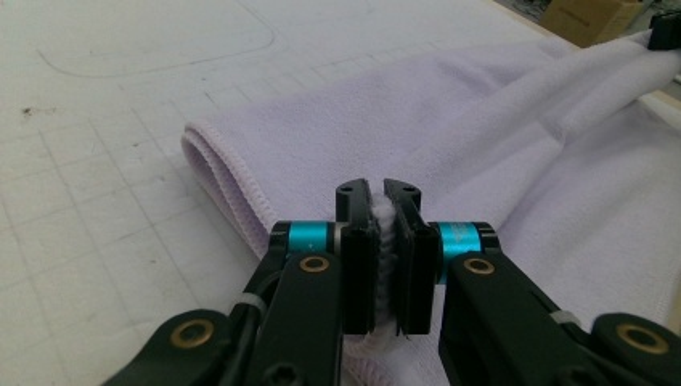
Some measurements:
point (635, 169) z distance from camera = 23.7 centimetres
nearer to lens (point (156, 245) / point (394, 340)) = Point (394, 340)
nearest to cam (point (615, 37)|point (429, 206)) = Point (429, 206)
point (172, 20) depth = 24.5 centimetres
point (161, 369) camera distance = 4.8 centimetres
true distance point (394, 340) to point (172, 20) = 25.9 centimetres
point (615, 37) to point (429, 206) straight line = 305.6 centimetres
